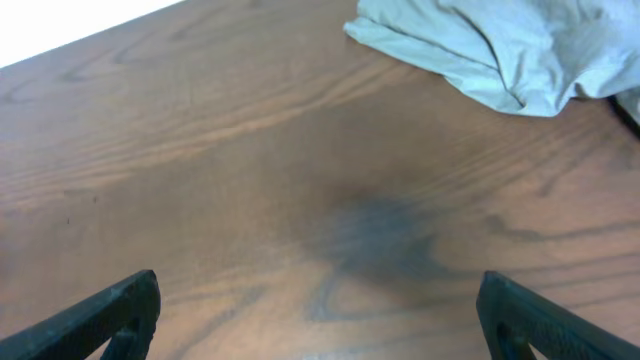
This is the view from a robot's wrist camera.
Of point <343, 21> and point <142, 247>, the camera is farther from point <343, 21>.
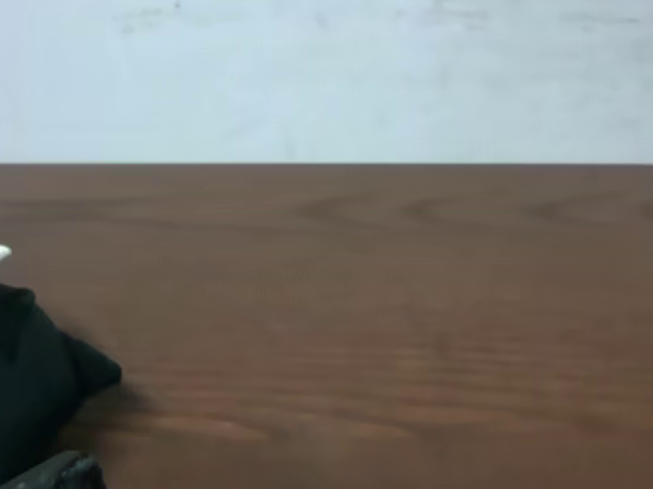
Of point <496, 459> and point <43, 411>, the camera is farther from point <496, 459>.
